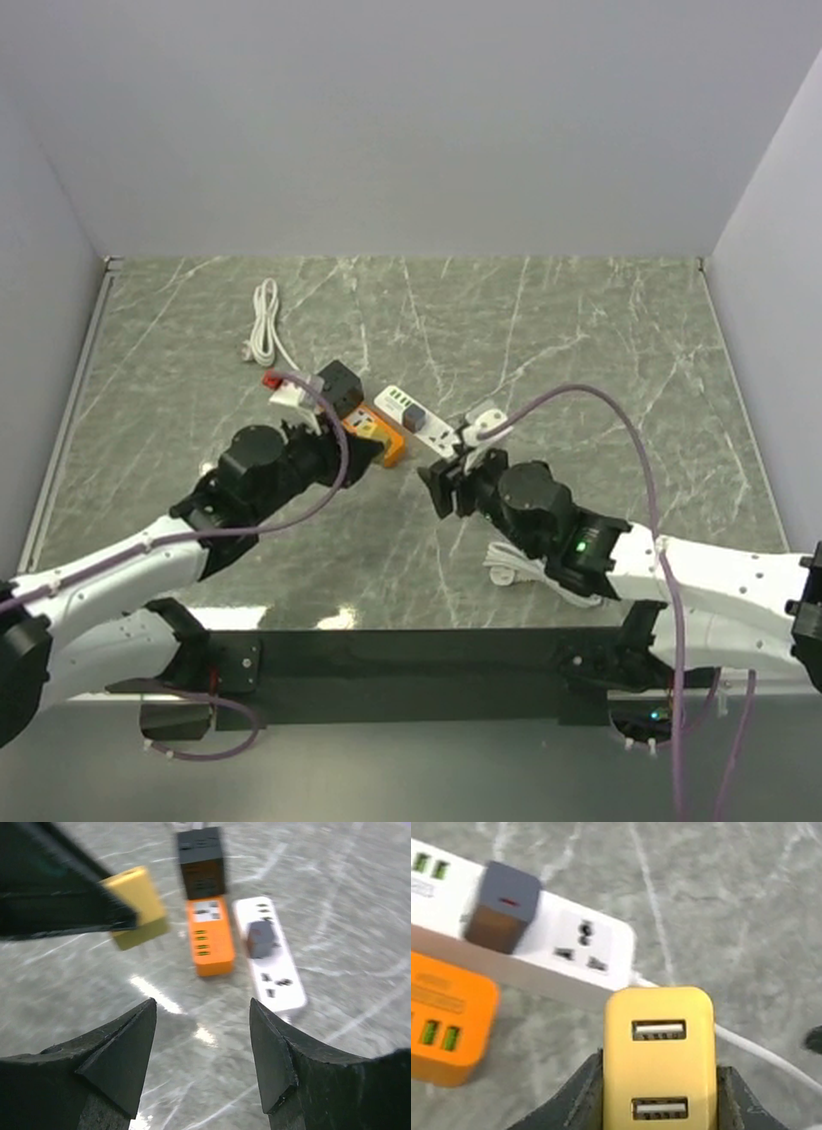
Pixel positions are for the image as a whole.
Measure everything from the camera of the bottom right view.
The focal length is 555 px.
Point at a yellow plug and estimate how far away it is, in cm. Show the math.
Position in the image: (658, 1089)
Endpoints: (603, 1077), (717, 1075)
Size in pixels = √((717 − 603)² + (1077 − 1075)²) = 114 px
Actual size ≈ 2.6 cm
Distance from the camera = focal length × actual size ÷ size in pixels = 555 × 2.6 ÷ 114 = 12.7 cm
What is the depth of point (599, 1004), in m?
0.326
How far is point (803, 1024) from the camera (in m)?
0.430
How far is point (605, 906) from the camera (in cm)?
37.1
